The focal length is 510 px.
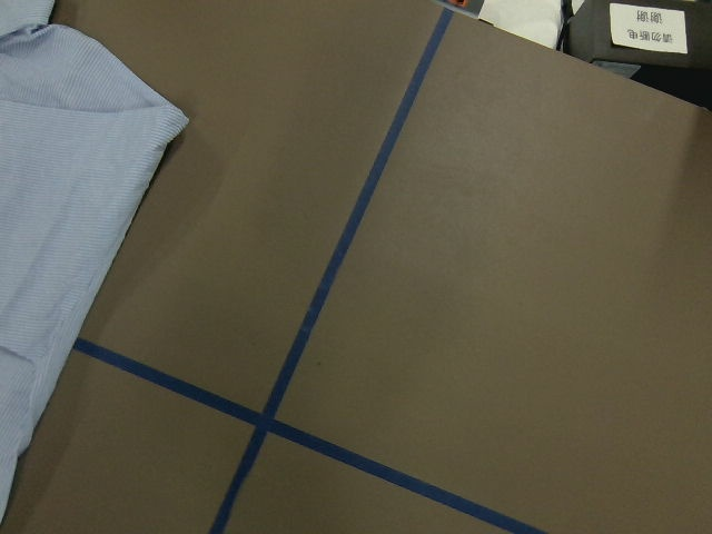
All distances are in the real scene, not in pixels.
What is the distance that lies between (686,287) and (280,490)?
37.3 cm

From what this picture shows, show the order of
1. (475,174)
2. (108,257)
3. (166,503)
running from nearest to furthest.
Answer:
1. (166,503)
2. (108,257)
3. (475,174)

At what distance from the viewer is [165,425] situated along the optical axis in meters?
0.394

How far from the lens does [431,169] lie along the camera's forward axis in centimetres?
44.5

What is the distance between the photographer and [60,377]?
0.397 m

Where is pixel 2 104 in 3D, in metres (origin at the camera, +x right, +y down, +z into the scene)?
(-0.302, -0.138, 0.436)

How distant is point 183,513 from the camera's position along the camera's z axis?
382mm

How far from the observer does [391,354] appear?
41.3 cm

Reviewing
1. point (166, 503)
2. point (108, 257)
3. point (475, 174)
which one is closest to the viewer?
point (166, 503)

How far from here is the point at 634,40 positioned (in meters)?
0.520

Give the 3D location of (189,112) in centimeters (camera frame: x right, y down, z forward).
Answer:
(-14.5, -13.2, 44.5)

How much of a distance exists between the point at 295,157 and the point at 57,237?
0.202 metres

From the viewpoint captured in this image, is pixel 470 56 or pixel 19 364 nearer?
pixel 19 364

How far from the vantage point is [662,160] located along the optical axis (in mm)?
458

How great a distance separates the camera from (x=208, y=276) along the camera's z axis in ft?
1.372

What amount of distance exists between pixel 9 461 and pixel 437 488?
0.322 m

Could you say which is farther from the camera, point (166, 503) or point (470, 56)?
point (470, 56)

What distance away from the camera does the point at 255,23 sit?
464 millimetres

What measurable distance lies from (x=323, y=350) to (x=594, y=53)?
0.402 metres

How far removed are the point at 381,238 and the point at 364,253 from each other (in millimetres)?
19

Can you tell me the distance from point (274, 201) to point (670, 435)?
0.374 metres

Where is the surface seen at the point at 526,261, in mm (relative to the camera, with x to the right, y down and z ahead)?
(143, -3, 434)
